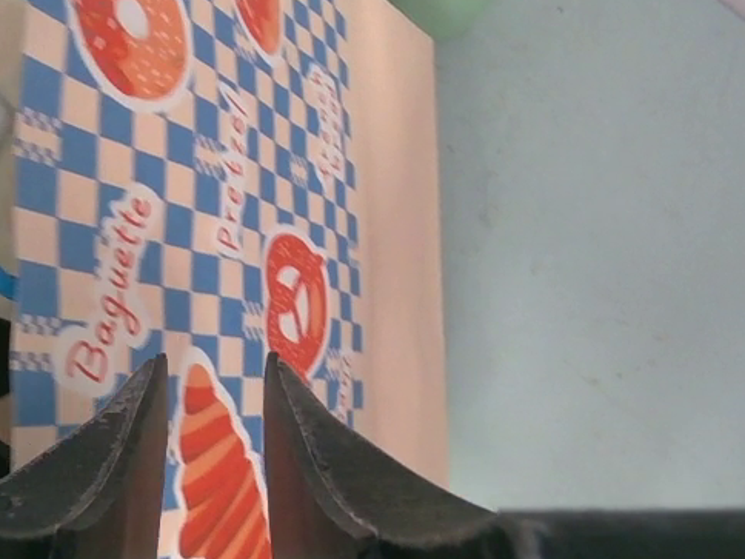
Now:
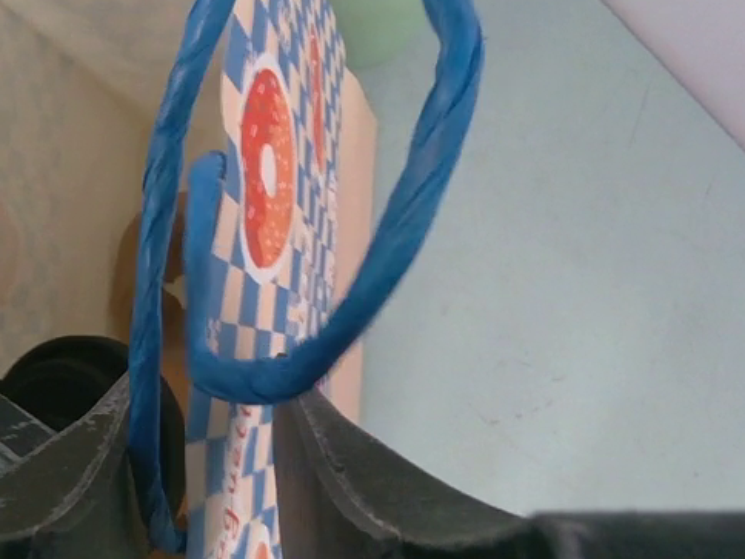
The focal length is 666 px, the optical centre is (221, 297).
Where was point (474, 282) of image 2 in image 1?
[563, 241]
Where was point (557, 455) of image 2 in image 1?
[664, 415]
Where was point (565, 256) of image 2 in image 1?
[657, 214]
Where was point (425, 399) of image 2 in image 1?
[518, 356]
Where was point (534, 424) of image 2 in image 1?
[636, 383]
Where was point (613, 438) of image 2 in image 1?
[724, 398]
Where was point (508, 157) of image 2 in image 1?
[590, 119]
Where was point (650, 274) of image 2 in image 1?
out of view
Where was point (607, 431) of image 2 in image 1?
[717, 392]
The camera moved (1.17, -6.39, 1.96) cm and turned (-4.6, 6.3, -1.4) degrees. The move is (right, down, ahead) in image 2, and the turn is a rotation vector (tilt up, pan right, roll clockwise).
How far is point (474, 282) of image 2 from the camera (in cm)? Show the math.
Same point in image 1: (563, 241)
Lens distortion: small
Without the rotation = (563, 241) rotated by (4.6, -6.3, 1.4) degrees = (480, 198)
Parallax in y = 198 - 282 = -84 px
Pixels from centre = 198 - 297 = -99 px
Depth = (focal length * move down - pixels from centre * move ahead) / parallax = (666 * (-6.39) - (-99) * 1.96) / (-84) = (-4255.74 - (-194.04)) / (-84) = -4061.7 / (-84) = 48.4 cm
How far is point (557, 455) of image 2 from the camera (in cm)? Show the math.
Same point in image 1: (664, 415)
Lens distortion: small
Without the rotation = (664, 415) rotated by (4.6, -6.3, 1.4) degrees = (559, 364)
Parallax in y = 364 - 455 = -91 px
Pixels from centre = 364 - 297 = 67 px
Depth = (focal length * move down - pixels from centre * move ahead) / parallax = (666 * (-6.39) - 67 * 1.96) / (-91) = (-4255.74 - 131.32) / (-91) = -4387.06 / (-91) = 48.2 cm
